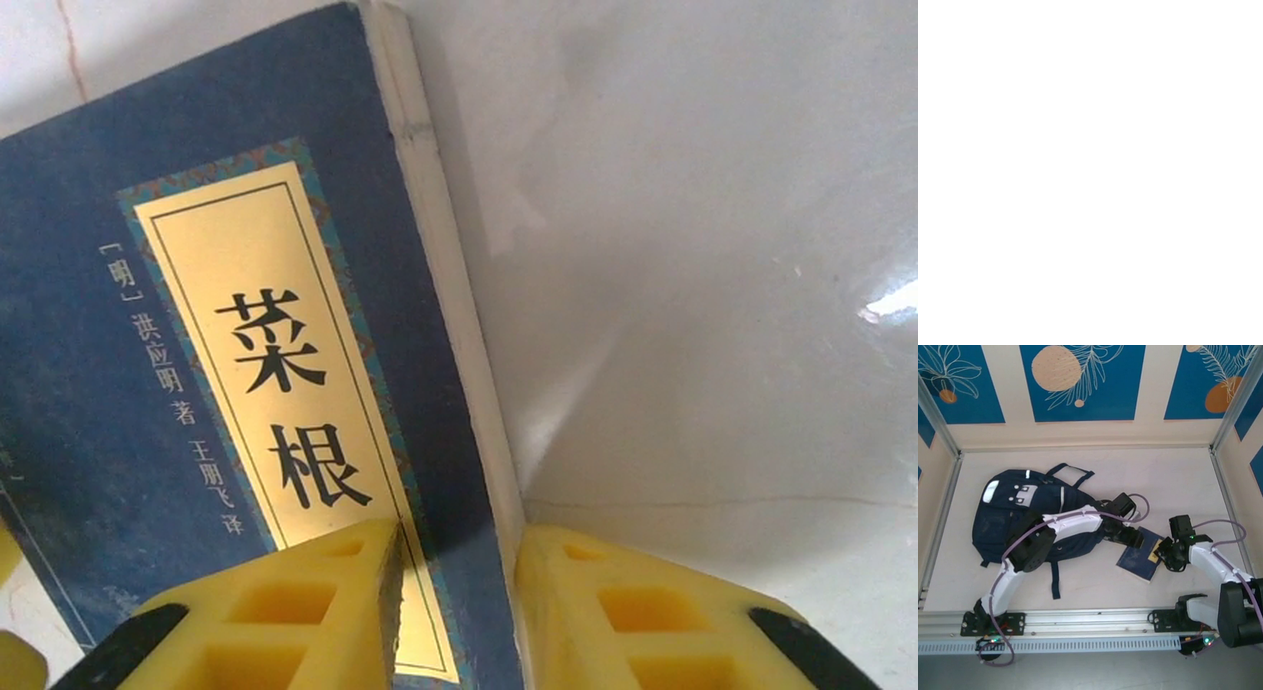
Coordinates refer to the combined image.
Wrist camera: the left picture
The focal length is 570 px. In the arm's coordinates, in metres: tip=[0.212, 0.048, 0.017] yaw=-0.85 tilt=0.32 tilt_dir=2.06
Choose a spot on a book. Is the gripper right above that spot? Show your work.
Book: pixel (188, 374)
Spot straight below the gripper: (463, 547)
Offset right in the image ≈ -0.044 m
Offset up in the image ≈ 0.028 m
Image right, in the arm's axes = (cos(yaw), sin(yaw)) = (cos(-0.85), sin(-0.85)) = (0.660, -0.751)
Image up, in the arm's axes = (-sin(yaw), cos(yaw)) = (0.751, 0.660)
Move = offset right × image right + offset up × image up = -0.044 × (0.660, -0.751) + 0.028 × (0.751, 0.660) = (-0.008, 0.052) m
New position = tip + move = (0.212, 0.048) + (-0.008, 0.052) = (0.204, 0.100) m
Length of the move = √((-0.008)² + 0.052²) = 0.053 m
Lined up (within 0.02 m)? 0.053 ≥ 0.02, so no
